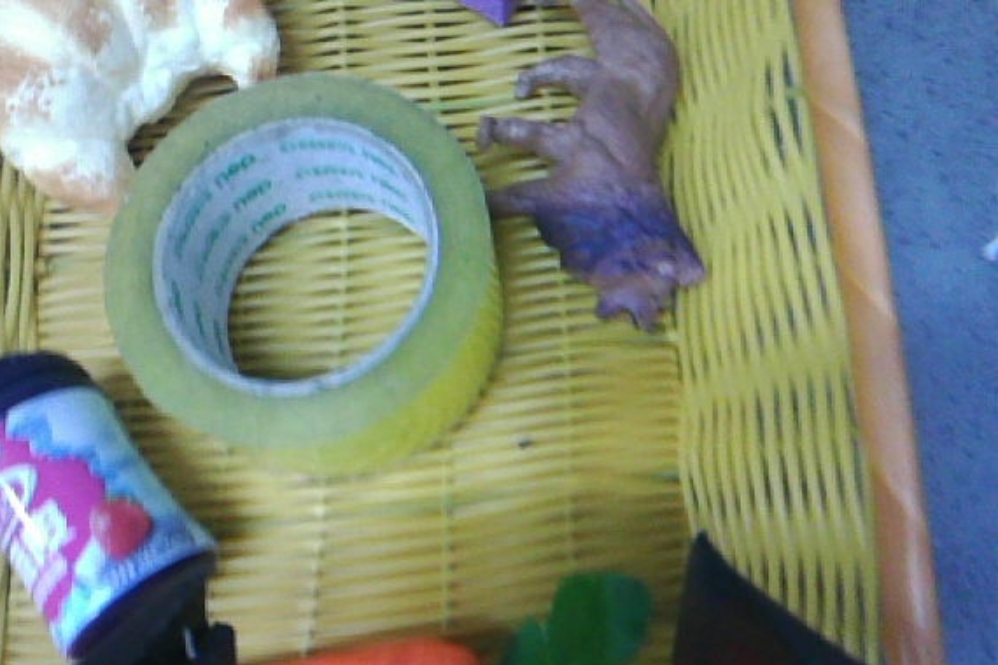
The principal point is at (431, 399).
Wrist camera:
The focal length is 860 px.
How is the tape positioned relative to the gripper's fingertips? Answer with x, y, z in centimetres, where the camera axes are x right, y down, z forward. -4.8, -10.8, 14.7
